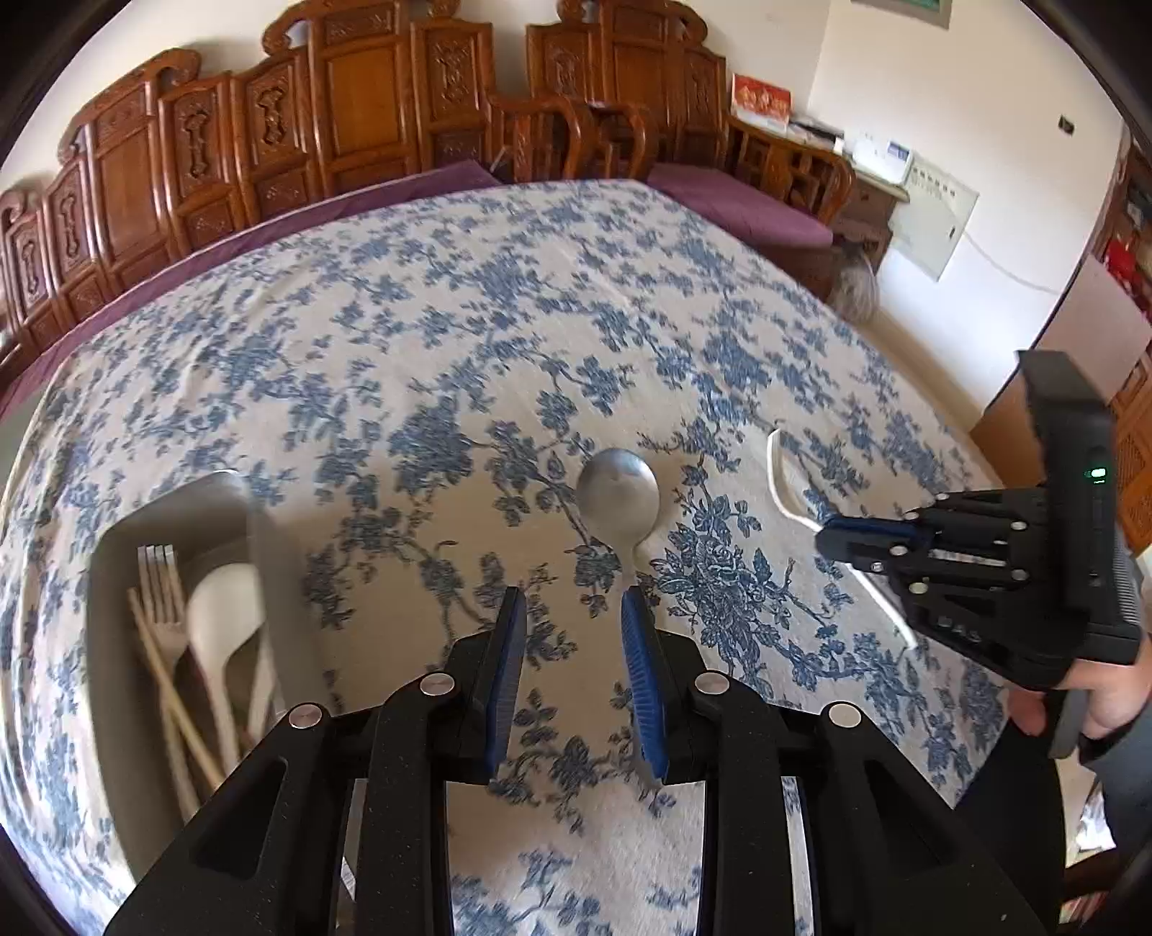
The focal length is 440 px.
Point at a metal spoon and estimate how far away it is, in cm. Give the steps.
Location: (618, 492)
Edge pixels: (592, 533), (658, 490)
Span in the image = sqrt((658 - 592)**2 + (533 - 490)**2) = 79 px
True span ~ 4.2 cm
Depth = focal length * true span / span in the image = 440 * 4.2 / 79 = 23.4 cm
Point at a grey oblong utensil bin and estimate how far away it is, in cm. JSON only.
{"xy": [214, 521], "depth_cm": 17.3}
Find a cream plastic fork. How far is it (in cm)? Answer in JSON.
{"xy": [777, 485], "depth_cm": 24.8}
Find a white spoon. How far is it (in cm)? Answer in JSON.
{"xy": [225, 609], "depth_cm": 14.9}
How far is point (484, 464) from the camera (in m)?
0.239
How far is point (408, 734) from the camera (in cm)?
6.3
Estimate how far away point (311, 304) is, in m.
0.326
